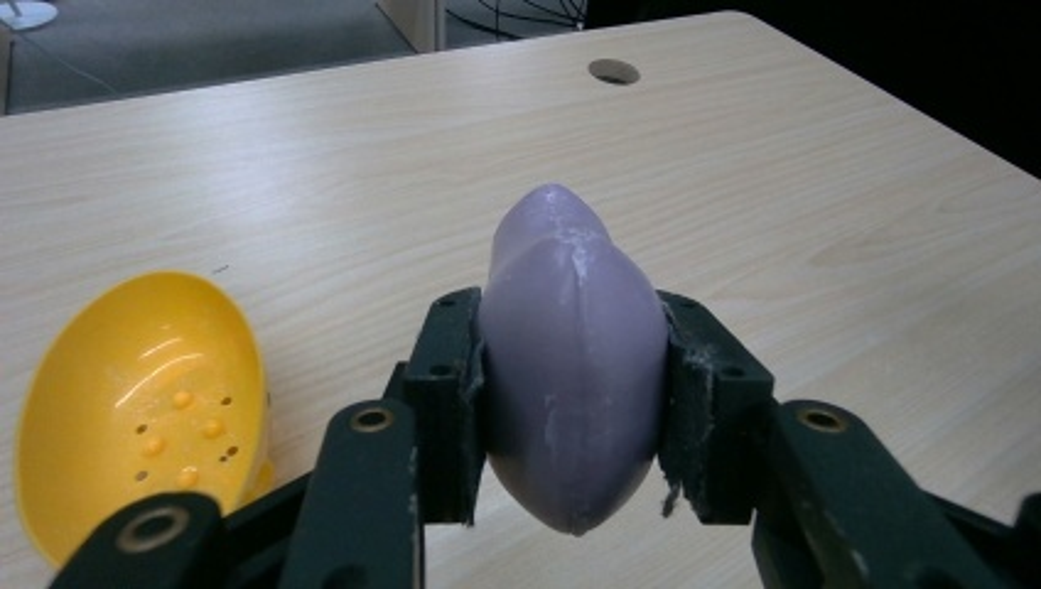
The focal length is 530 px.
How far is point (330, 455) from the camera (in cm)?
6.2
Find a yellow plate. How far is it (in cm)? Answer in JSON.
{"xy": [146, 403], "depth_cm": 22.4}
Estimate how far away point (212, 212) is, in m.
0.329
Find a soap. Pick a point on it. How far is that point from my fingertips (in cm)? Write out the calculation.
Where the fingertips would meet: at (566, 330), depth ≈ 11.4 cm
Soap: at (573, 325), depth ≈ 7.7 cm
Forward = object depth - fingertip depth = 7.7 - 11.4 = -3.7 cm
Right of the fingertips ≈ -0.2 cm
Down from the fingertips ≈ -0.3 cm
Distance = √(forward² + right² + down²) = √((-3.7)² + (-0.2)² + (-0.3)²) = 3.7 cm
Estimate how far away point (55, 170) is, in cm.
34.0
